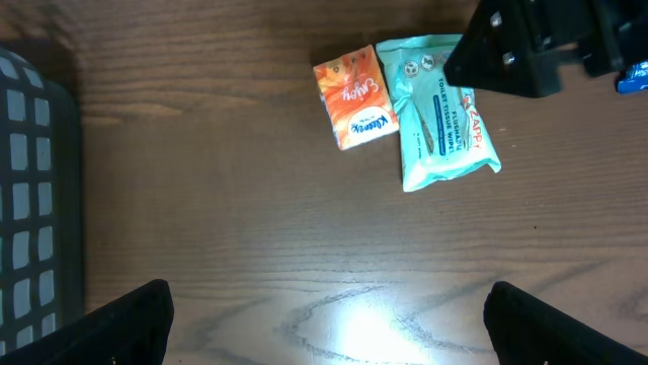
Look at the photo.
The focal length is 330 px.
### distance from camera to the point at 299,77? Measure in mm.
305 mm

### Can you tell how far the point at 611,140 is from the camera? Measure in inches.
11.4 in

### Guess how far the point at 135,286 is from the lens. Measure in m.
0.319 m

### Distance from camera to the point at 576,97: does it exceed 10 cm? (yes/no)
Yes

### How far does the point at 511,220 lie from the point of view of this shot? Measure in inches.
11.6 in

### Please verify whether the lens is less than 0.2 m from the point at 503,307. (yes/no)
Yes

